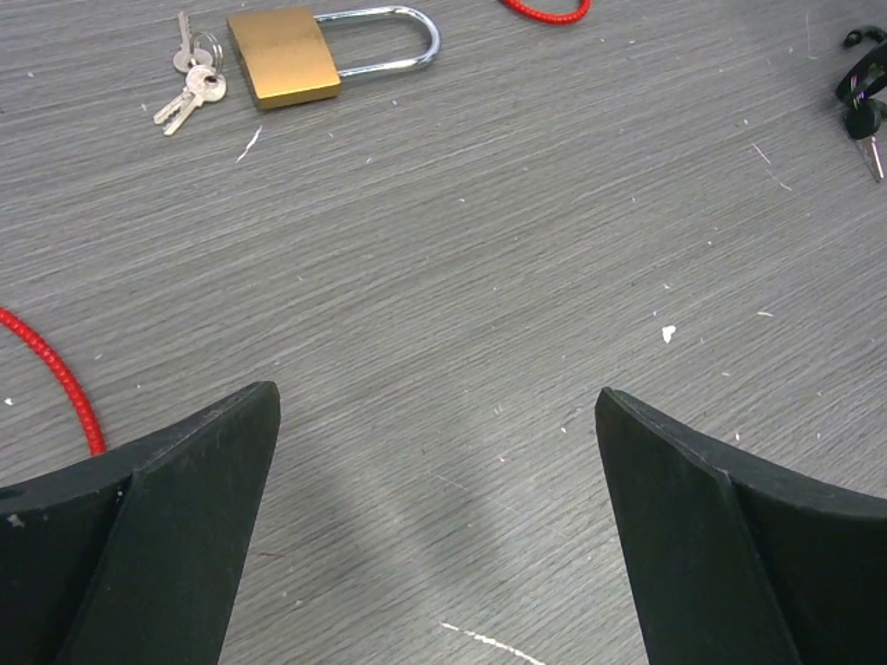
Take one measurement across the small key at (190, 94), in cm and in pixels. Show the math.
Real span ≈ 4.2 cm
Endpoints: (154, 121), (219, 74)
Span in the image = √((219 − 154)² + (121 − 74)²) = 80 px
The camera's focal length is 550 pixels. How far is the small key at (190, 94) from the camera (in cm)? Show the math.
Distance = focal length × real span ÷ span in the image = 550 × 4.2 ÷ 80 = 28.9 cm
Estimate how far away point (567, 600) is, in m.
0.237
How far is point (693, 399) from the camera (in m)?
0.280
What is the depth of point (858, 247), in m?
0.336
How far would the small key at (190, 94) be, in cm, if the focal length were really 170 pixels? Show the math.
Distance = focal length × real span ÷ span in the image = 170 × 4.2 ÷ 80 = 8.9 cm
